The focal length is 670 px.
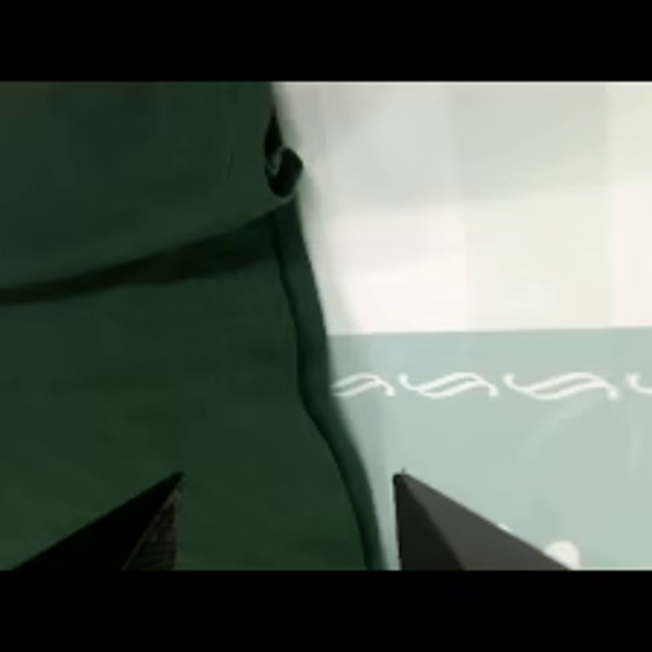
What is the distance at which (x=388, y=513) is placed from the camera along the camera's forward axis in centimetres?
26.6

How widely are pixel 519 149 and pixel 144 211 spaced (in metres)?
0.132

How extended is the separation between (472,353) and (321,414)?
0.217 feet

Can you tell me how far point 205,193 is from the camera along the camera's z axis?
0.234 m

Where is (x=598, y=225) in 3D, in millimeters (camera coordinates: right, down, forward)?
(89, -39, 189)

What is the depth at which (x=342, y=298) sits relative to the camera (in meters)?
0.235

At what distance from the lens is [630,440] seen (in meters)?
0.211

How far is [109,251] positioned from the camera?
264 millimetres

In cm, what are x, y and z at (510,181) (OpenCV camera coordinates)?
(6.6, -5.3, 19.5)

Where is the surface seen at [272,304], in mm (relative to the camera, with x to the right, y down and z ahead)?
(-4, -22, 248)

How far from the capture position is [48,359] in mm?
310

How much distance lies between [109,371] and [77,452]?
5.9 centimetres

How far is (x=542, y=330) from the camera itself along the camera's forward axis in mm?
208

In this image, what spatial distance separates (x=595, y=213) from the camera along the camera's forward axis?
0.618 ft

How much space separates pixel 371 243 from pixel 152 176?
0.273 feet

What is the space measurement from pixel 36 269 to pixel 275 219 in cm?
11.3

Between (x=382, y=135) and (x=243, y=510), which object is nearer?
(x=382, y=135)

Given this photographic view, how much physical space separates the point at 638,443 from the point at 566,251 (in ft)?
0.219

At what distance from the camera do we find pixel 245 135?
220 millimetres

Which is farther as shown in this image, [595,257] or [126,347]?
[126,347]

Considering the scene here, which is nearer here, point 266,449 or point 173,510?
point 173,510
